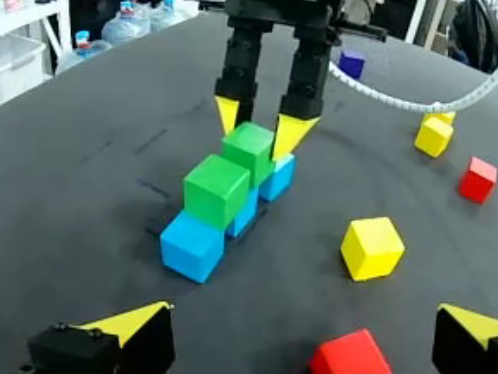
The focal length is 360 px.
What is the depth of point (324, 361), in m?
0.17
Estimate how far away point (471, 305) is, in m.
0.24
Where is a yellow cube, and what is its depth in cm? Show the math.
Pixel: (374, 249)
Opposite edges: (341, 254), (402, 241)
Span in the image = √((402 - 341)² + (254 - 241)²) = 62 px
Actual span ≈ 4.3 cm
Distance from the camera = focal length · actual span / span in the image = 360 · 4.3 / 62 = 25.0 cm
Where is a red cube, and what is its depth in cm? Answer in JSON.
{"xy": [348, 366], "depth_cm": 16.5}
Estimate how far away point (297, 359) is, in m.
0.19
